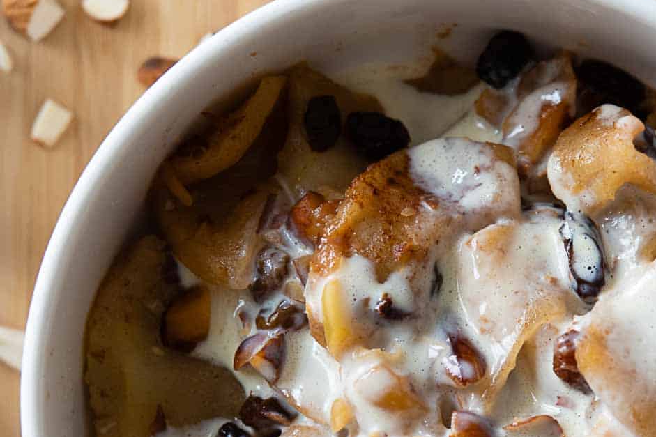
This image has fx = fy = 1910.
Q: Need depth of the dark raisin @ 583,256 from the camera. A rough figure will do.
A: That's 31 cm.
